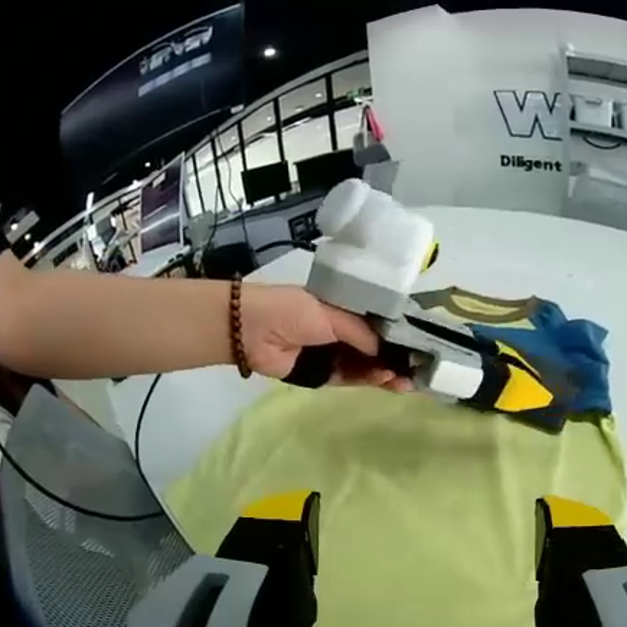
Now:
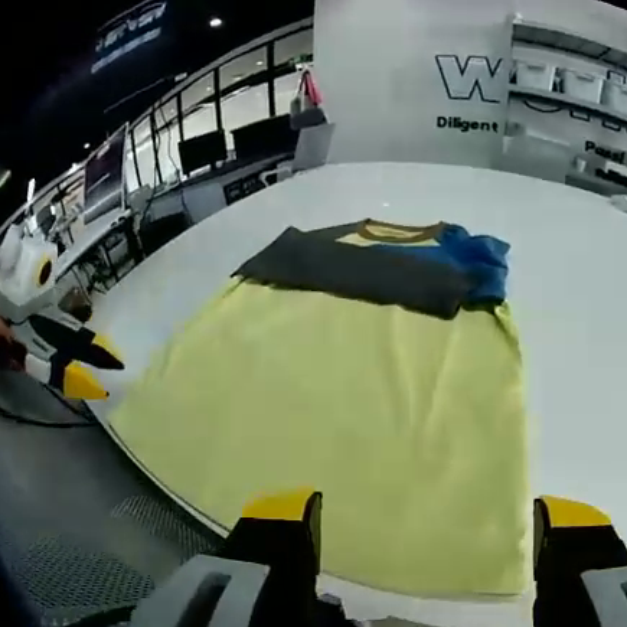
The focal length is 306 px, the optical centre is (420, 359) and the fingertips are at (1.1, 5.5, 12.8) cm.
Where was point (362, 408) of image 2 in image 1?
[466, 545]
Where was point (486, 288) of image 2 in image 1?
[591, 394]
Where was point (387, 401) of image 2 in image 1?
[492, 537]
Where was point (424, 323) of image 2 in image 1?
[528, 437]
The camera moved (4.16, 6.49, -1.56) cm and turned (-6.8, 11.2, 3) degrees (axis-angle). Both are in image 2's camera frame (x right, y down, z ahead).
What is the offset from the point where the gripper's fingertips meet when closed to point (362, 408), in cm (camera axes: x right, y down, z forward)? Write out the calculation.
Match in image 1: (466, 545)
Lens distortion: too large to triangulate
Depth by eye ≈ 20.6 cm
Right of the camera = (x − centre x) × depth ÷ focal length = (362 − 420) × 20.6 ÷ 306 = -3.9 cm
Down from the camera = (y − centre y) × depth ÷ focal length = (408 − 359) × 20.6 ÷ 306 = 3.3 cm
From the fingertips = (right, down, depth) − fingertips = (-3.9, 3.3, 20.6) − (1.1, 5.5, 12.8) = (-5.0, -2.2, 7.8) cm
Would closing now pinch that exact spot? no
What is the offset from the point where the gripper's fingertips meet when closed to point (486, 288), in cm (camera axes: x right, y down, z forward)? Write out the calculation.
Match in image 1: (591, 394)
Lens distortion: too large to triangulate
Depth by eye ≈ 29.2 cm
Right of the camera ≈ 6.5 cm
Down from the camera ≈ -7.0 cm
From the fingertips = (right, down, depth) − fingertips = (6.5, -7.0, 29.2) − (1.1, 5.5, 12.8) = (5.4, -12.5, 16.4) cm
Would closing now pinch that exact spot? no
